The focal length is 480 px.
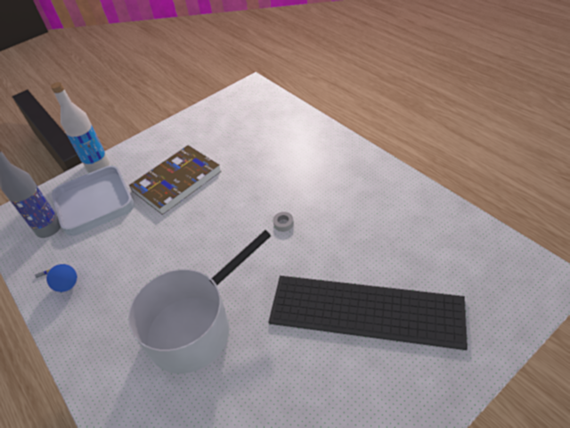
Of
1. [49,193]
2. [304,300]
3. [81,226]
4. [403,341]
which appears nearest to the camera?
[403,341]

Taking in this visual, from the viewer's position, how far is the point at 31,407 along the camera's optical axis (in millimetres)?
1835

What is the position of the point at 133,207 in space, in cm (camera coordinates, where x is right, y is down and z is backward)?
(-44.5, -2.0, -139.7)

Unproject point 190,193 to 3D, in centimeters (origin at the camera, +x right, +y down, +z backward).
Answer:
(-28.1, -5.9, -141.5)

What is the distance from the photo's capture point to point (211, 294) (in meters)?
1.126

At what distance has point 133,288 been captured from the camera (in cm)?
120.7

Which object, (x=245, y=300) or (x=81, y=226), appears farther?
(x=81, y=226)

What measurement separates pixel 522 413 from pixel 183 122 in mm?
1545

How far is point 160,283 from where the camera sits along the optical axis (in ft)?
3.607

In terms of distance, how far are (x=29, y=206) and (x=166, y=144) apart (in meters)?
0.476

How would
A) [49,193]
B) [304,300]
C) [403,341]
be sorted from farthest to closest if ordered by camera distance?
[49,193]
[304,300]
[403,341]

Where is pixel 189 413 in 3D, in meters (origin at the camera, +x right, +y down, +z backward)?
(-0.197, 0.410, -0.983)

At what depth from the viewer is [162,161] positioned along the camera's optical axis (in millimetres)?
1527

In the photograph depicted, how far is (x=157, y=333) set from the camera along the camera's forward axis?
3.645 feet

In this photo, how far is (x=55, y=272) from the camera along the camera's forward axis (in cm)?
117.6

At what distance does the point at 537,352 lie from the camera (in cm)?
178.9

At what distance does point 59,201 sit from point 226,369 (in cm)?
78.7

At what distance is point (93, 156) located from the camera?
4.837 feet

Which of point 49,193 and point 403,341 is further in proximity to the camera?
point 49,193

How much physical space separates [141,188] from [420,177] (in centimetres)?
81.7

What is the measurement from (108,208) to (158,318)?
17.25 inches

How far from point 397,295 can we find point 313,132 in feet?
2.172

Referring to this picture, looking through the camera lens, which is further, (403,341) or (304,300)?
(304,300)
